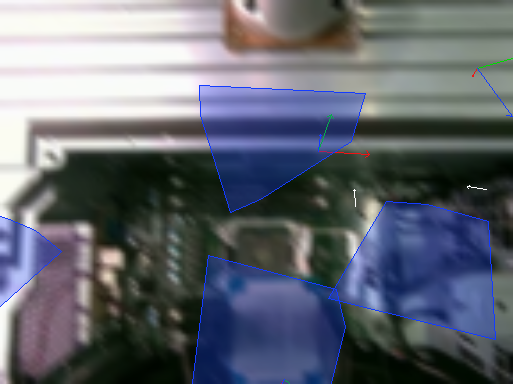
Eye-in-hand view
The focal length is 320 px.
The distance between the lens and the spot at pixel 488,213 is 29 cm.
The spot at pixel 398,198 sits 35 cm from the camera.
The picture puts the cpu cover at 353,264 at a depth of 33 cm.
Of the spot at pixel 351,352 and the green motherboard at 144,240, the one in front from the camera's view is the spot at pixel 351,352.
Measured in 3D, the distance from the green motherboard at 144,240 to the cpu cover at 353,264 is 22 cm.
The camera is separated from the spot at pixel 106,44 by 38 cm.
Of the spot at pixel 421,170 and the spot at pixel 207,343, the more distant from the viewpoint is the spot at pixel 421,170.
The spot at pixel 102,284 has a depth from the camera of 31 cm.
